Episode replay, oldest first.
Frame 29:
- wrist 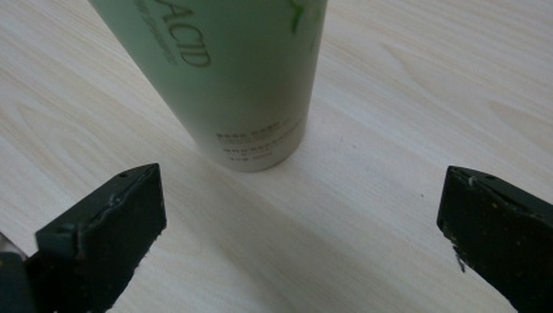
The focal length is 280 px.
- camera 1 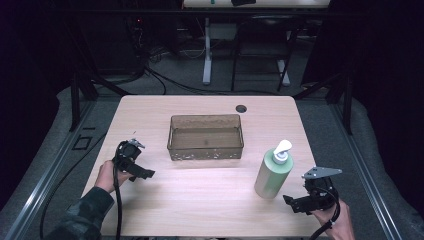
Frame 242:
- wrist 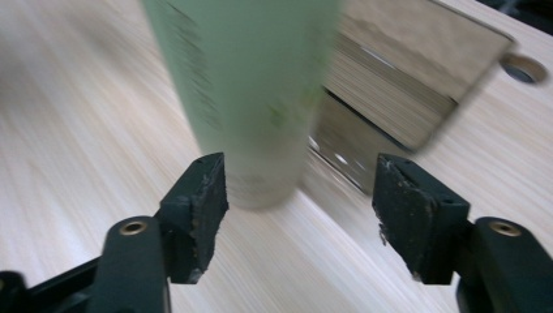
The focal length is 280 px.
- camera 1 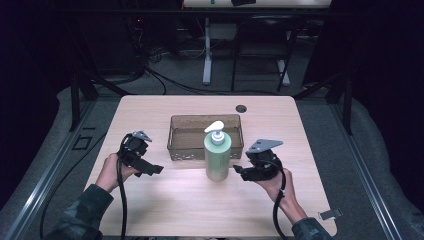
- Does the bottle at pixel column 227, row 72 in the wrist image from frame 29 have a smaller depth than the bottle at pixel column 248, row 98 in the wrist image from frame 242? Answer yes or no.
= yes
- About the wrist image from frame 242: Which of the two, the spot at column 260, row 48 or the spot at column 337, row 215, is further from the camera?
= spot at column 337, row 215
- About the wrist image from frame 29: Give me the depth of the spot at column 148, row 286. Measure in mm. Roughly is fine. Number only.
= 161
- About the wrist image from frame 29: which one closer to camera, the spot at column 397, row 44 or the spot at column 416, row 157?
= spot at column 416, row 157
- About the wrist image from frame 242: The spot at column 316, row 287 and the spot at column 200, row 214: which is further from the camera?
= spot at column 316, row 287
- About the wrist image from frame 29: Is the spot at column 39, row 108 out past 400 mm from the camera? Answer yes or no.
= no
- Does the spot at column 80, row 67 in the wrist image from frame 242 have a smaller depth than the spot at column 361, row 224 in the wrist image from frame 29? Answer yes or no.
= no
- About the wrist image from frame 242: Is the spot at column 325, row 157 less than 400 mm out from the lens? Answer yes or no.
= yes
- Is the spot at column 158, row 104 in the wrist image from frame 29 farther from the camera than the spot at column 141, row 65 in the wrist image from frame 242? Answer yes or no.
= no
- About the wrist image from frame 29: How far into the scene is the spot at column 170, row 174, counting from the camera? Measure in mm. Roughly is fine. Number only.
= 185
